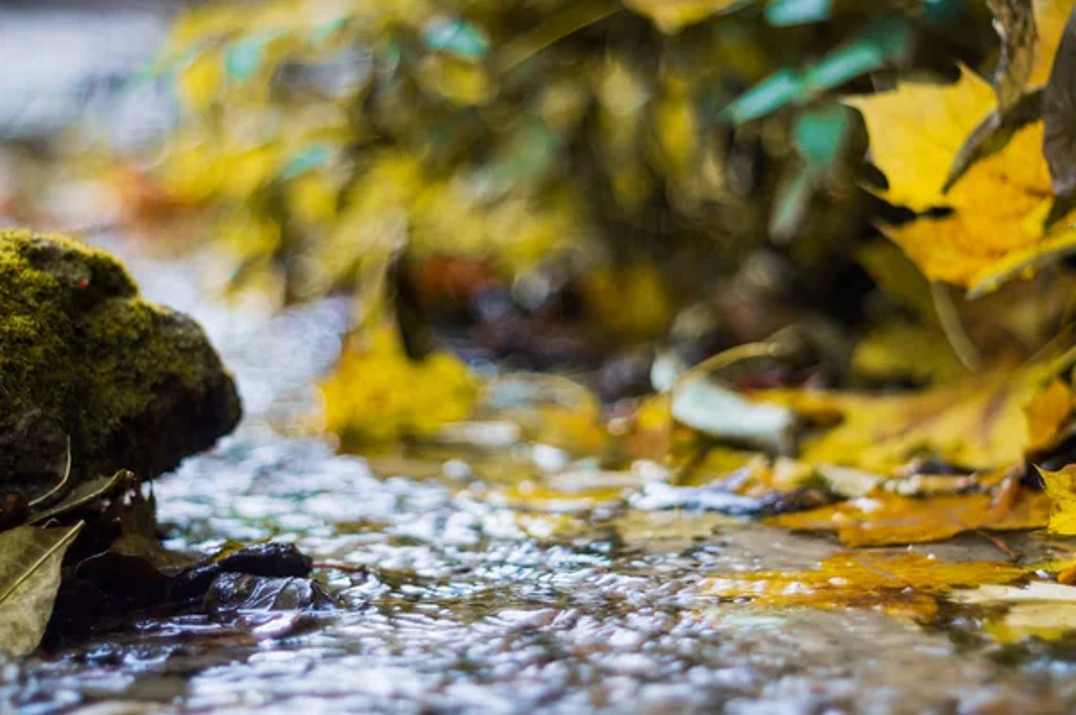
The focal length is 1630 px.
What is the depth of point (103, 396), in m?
0.610
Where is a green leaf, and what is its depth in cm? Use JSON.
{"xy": [825, 70], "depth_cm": 74.5}
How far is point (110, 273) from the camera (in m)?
0.633
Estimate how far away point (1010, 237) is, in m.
0.670
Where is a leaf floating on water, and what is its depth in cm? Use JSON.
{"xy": [865, 585], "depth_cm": 55.2}
